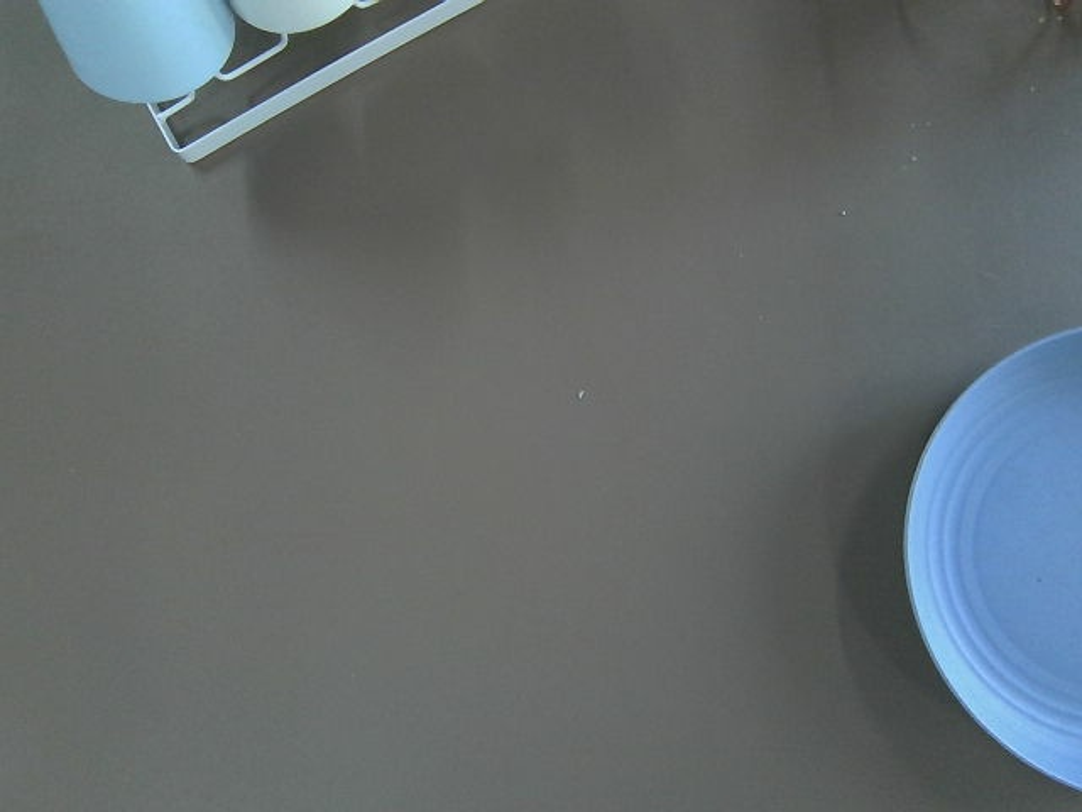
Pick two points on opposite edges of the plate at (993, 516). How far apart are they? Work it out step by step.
Actual size ≈ 17.5 cm
Edges: (993, 367), (993, 735)
Size in the image = 735 - 367 = 368 px
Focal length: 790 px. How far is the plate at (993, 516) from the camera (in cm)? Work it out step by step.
Distance from the camera = focal length * actual size / size in the image = 790 * 17.5 / 368 = 37.6 cm
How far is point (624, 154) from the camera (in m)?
0.437
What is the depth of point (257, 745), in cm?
40.6
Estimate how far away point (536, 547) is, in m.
0.411
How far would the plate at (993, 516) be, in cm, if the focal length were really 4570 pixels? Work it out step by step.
Distance from the camera = focal length * actual size / size in the image = 4570 * 17.5 / 368 = 217.3 cm
